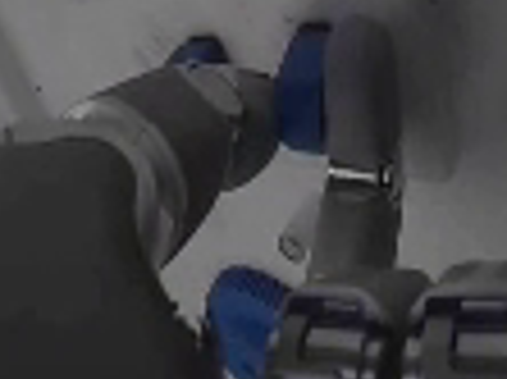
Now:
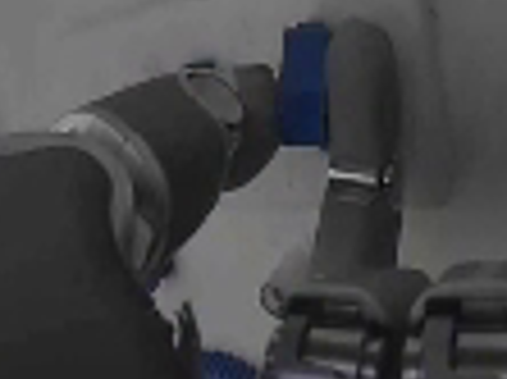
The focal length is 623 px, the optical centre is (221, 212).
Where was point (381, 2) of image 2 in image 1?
out of view
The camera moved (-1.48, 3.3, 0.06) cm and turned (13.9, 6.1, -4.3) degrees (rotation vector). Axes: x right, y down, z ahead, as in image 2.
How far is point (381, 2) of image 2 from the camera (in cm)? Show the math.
Match in image 1: out of view, so can't triangulate
Depth ≈ 12.7 cm
